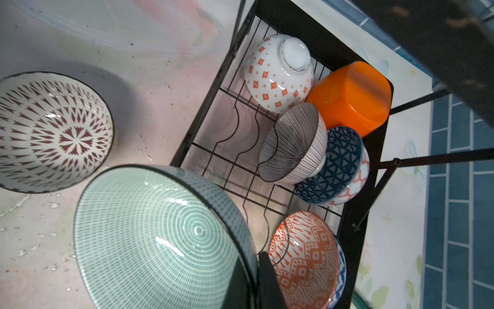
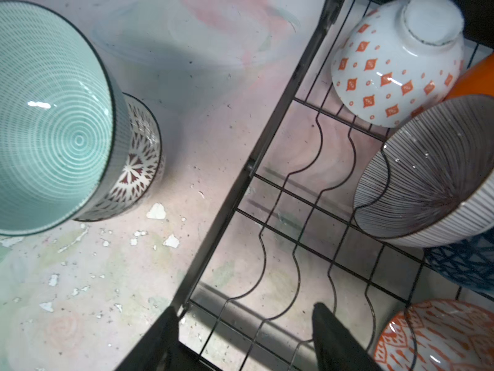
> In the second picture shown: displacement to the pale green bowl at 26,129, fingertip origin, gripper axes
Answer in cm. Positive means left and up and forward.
(15.1, 6.0, 9.2)
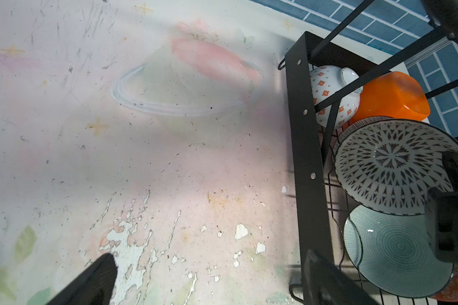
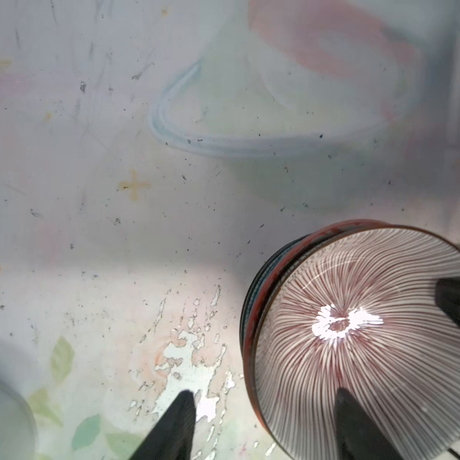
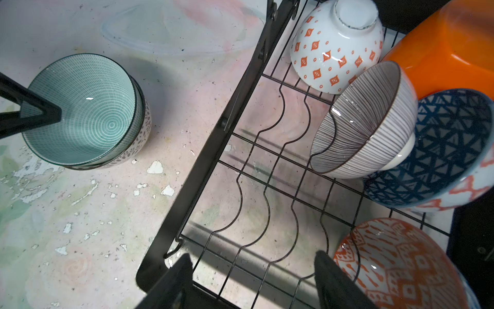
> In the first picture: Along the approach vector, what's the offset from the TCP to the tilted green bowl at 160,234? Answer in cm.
3.2
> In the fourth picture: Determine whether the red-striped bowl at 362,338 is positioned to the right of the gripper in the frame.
yes
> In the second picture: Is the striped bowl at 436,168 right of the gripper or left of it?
right
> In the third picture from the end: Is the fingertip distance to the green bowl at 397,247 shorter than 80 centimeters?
yes
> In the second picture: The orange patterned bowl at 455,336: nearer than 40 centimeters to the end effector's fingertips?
yes
